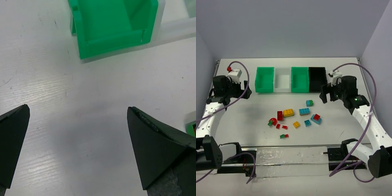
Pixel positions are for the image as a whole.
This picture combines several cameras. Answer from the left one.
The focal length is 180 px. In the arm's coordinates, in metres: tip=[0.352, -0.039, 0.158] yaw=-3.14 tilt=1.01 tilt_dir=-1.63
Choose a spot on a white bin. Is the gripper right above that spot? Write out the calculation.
White bin: pixel (194, 5)
Spot straight below the gripper: (72, 110)
Error right in the picture ≈ 0.216 m
Error up in the picture ≈ 0.192 m
Picture right, in the arm's axes = (cos(yaw), sin(yaw)) = (cos(-3.14), sin(-3.14)) = (-1.000, -0.002)
Picture up, in the arm's axes = (-sin(yaw), cos(yaw)) = (0.002, -1.000)
Move = error right × picture right + error up × picture up = 0.216 × (-1.000, -0.002) + 0.192 × (0.002, -1.000) = (-0.216, -0.192) m
Goal = tip + move = (0.352, -0.039) + (-0.216, -0.192) = (0.136, -0.231) m
Length of the move = √((-0.216)² + (-0.192)²) = 0.289 m
Lined up (within 0.02 m)? 0.289 ≥ 0.02, so no
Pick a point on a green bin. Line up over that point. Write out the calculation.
Green bin: pixel (114, 16)
Spot straight below the gripper: (72, 110)
Error right in the picture ≈ 0.072 m
Error up in the picture ≈ 0.167 m
Picture right, in the arm's axes = (cos(yaw), sin(yaw)) = (cos(-3.14), sin(-3.14)) = (-1.000, -0.002)
Picture up, in the arm's axes = (-sin(yaw), cos(yaw)) = (0.002, -1.000)
Move = error right × picture right + error up × picture up = 0.072 × (-1.000, -0.002) + 0.167 × (0.002, -1.000) = (-0.072, -0.167) m
Goal = tip + move = (0.352, -0.039) + (-0.072, -0.167) = (0.280, -0.206) m
Length of the move = √((-0.072)² + (-0.167)²) = 0.182 m
Lined up already (within 0.02 m)? 0.182 ≥ 0.02, so no
